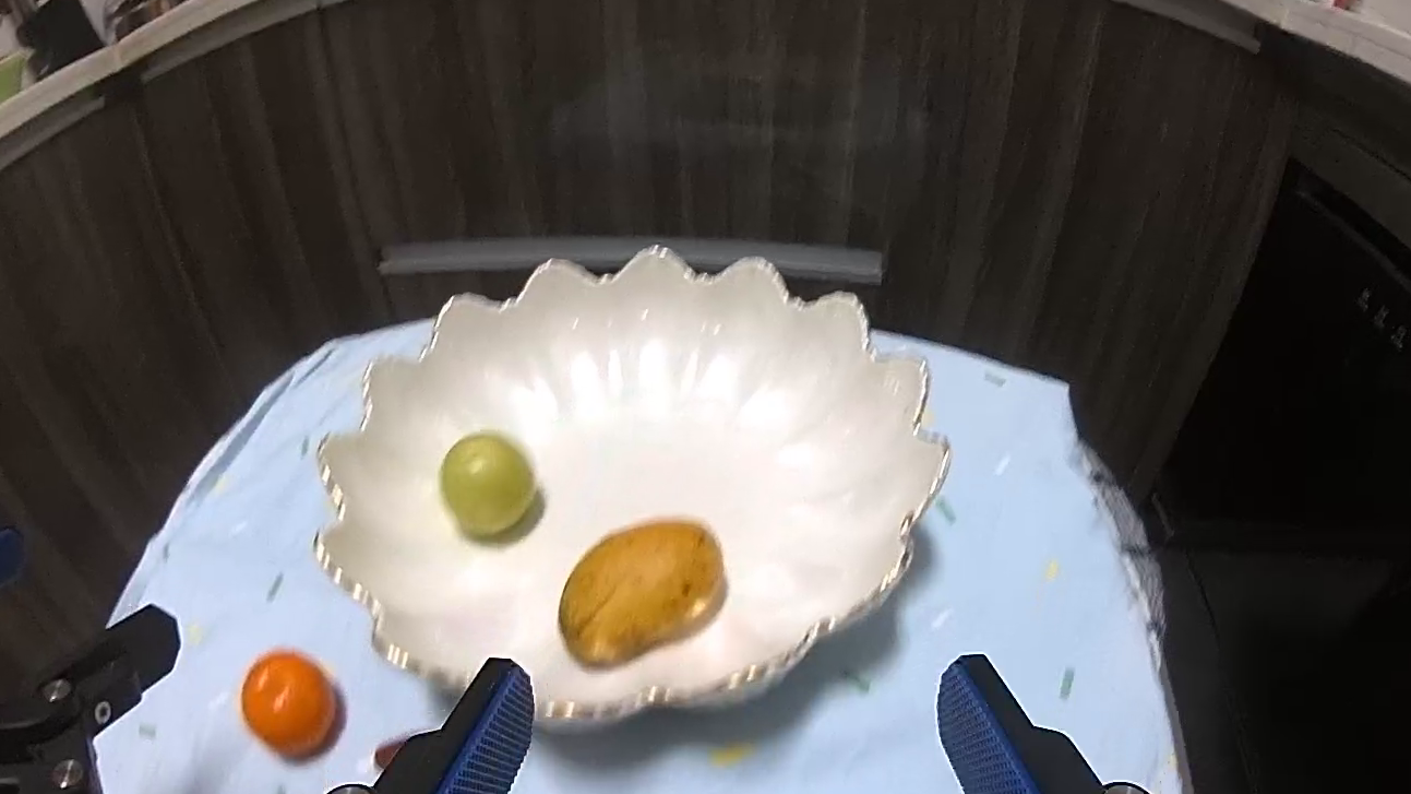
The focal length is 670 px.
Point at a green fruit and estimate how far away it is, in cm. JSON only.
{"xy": [485, 474], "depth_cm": 29.5}
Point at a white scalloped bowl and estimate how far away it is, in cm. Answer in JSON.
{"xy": [655, 390], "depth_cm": 38.7}
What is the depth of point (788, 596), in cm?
29.0
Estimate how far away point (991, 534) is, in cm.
31.9
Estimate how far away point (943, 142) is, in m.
0.548
